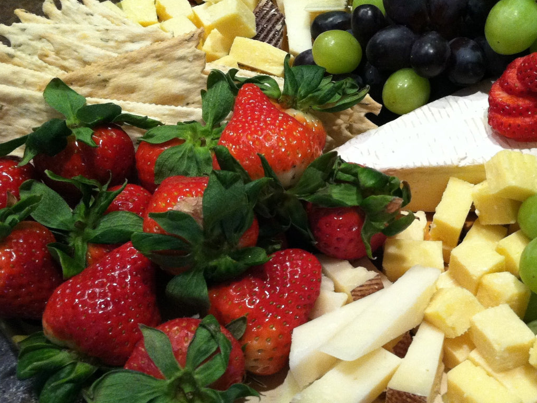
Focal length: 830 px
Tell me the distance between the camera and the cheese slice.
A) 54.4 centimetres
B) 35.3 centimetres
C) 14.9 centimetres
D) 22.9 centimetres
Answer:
B
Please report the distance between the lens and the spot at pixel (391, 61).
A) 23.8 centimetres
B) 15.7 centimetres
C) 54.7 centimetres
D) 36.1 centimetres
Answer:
D
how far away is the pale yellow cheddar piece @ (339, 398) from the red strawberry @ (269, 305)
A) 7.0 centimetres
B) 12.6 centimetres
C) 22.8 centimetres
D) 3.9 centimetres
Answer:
D
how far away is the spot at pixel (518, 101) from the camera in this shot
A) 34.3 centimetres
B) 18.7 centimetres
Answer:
A
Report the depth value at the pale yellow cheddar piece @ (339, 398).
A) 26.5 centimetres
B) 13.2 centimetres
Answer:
A
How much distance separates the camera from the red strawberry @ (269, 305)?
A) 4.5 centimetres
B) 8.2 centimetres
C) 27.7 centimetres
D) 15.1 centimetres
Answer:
C
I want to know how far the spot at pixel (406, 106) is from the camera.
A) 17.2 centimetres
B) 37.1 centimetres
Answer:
B
